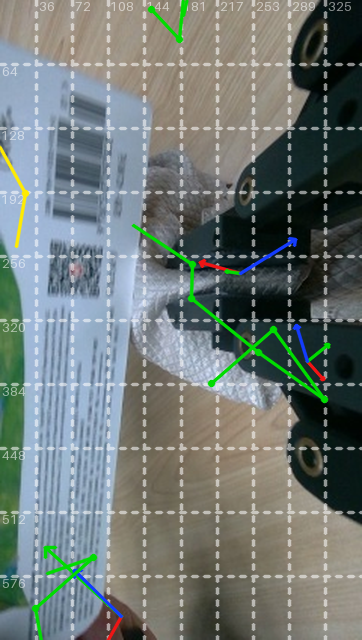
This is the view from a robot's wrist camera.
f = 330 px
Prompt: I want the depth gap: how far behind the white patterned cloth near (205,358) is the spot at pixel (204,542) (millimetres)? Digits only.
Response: 114

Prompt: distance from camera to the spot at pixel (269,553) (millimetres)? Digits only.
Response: 189

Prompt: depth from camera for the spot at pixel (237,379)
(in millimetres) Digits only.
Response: 104

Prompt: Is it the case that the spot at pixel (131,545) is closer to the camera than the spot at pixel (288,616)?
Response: no

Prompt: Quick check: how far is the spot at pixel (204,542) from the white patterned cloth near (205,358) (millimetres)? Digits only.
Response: 178

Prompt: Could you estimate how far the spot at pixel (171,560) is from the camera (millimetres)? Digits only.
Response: 240

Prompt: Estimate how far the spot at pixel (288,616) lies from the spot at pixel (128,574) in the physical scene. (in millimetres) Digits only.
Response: 144

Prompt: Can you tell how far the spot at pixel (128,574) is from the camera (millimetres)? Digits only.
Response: 274

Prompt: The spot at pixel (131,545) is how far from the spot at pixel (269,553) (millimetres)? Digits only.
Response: 129

